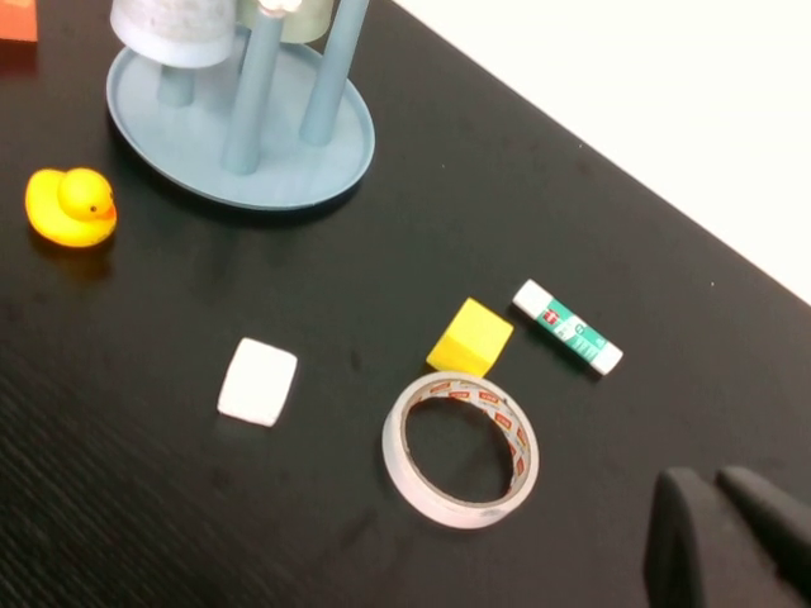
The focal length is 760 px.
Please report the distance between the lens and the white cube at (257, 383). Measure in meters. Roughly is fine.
~0.42 meters.
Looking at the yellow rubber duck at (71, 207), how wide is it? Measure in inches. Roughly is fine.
~2 inches.
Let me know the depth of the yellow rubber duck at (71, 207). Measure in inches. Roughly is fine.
~17 inches.
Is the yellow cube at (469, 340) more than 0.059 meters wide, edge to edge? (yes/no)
No.
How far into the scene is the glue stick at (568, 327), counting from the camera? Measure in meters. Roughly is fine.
~0.54 meters.
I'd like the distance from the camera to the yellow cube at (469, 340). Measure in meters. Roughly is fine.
~0.47 meters.
